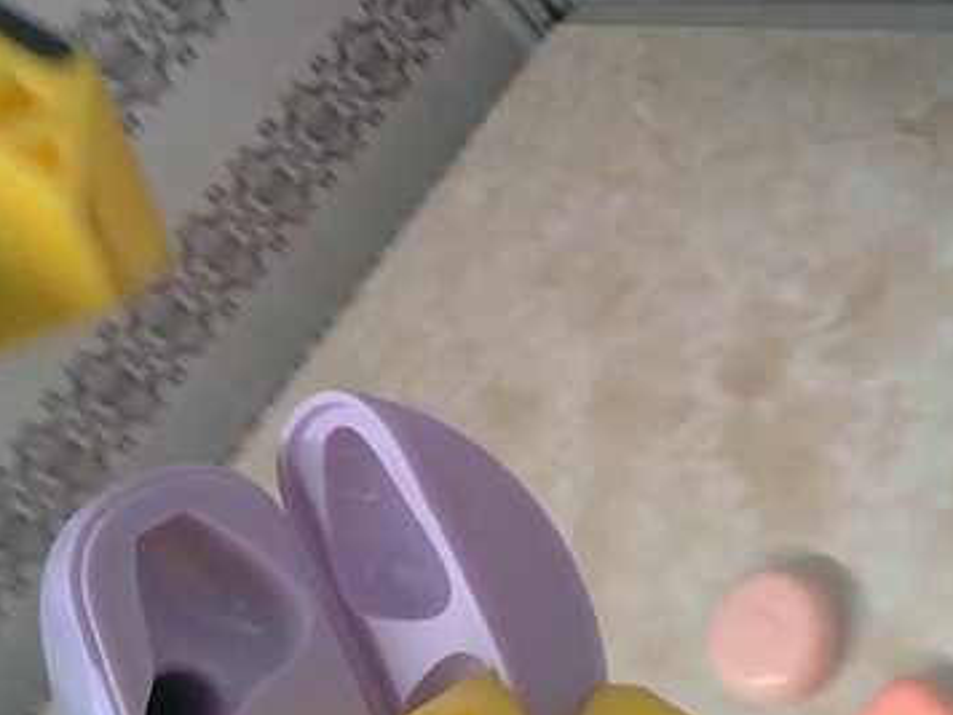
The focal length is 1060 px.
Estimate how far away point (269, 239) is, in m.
0.770
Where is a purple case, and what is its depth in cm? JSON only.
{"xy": [234, 633], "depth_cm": 9.4}
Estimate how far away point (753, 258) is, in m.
0.514
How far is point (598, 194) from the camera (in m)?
0.627
